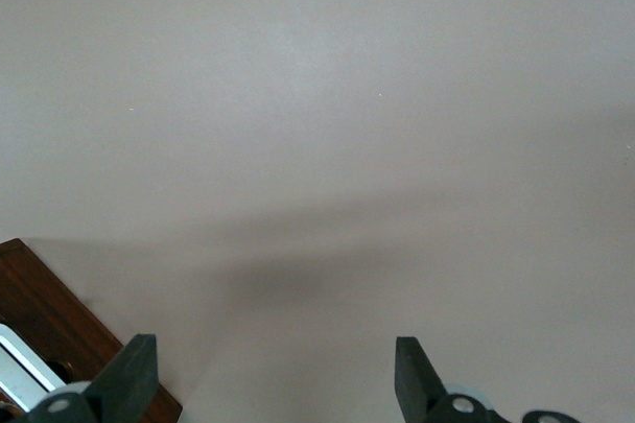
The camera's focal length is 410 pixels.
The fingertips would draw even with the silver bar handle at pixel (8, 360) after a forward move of 247 millimetres.
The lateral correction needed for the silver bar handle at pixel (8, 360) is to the left.
